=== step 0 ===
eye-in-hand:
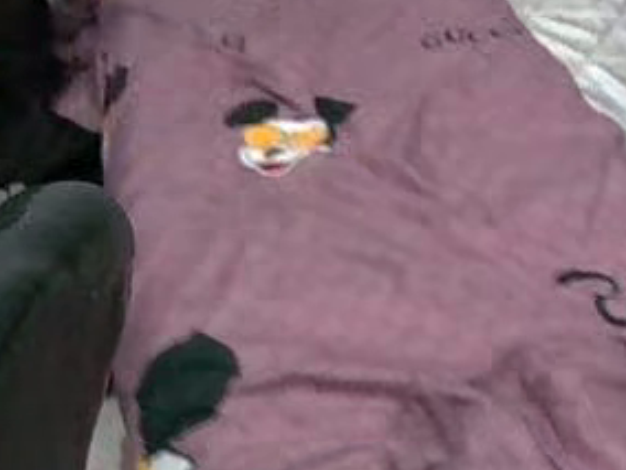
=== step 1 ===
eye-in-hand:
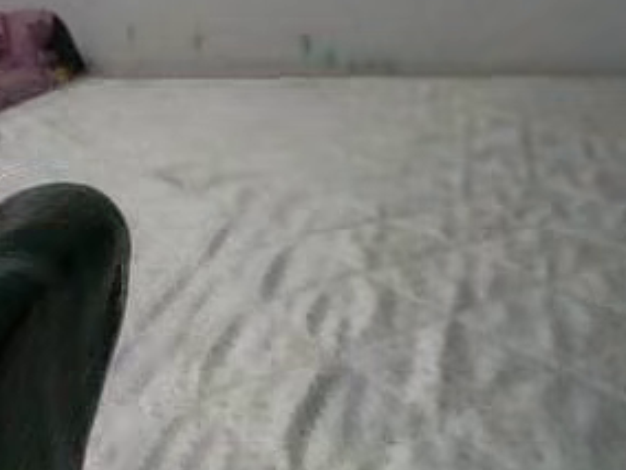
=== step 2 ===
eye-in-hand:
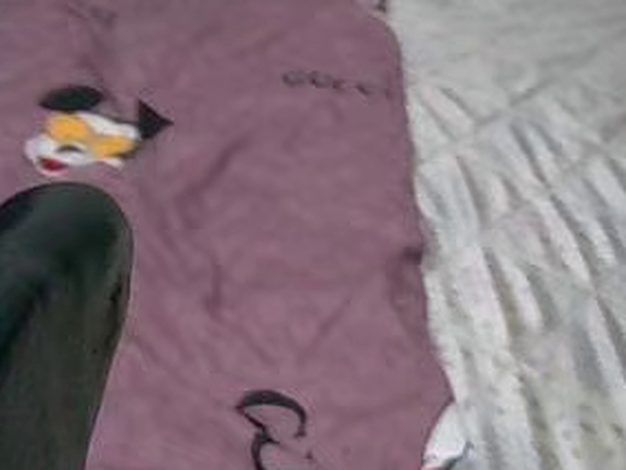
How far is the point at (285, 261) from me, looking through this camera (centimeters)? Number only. 61.0
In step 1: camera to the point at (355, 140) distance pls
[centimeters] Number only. 108.1
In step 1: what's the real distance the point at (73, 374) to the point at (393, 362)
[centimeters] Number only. 49.5
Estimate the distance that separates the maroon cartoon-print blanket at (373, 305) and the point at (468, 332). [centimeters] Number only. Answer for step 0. 7.4
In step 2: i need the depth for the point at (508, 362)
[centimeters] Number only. 56.9
